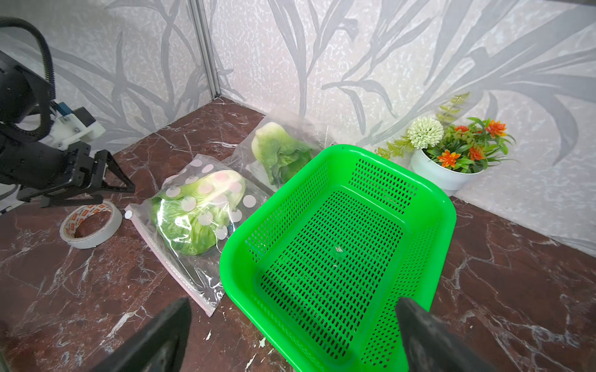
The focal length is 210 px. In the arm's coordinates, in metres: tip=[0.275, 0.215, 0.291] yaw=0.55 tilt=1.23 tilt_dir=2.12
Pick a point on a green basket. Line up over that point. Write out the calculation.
Green basket: pixel (342, 245)
Where the gripper would land: (288, 363)
Offset right in the picture ≈ 0.104 m
Offset up in the picture ≈ 0.184 m
Picture right, in the arm's axes = (cos(yaw), sin(yaw)) = (cos(0.55), sin(0.55)) = (0.853, 0.523)
Picture up, in the arm's axes = (-sin(yaw), cos(yaw)) = (-0.523, 0.853)
Move = offset right × picture right + offset up × picture up = 0.104 × (0.853, 0.523) + 0.184 × (-0.523, 0.853) = (-0.008, 0.211) m
New position = tip + move = (0.275, 0.215) + (-0.008, 0.211) = (0.267, 0.426) m
Distance to move = √((-0.008)² + 0.211²) = 0.211 m
Lined up to begin with (within 0.02 m)? 0.211 ≥ 0.02, so no
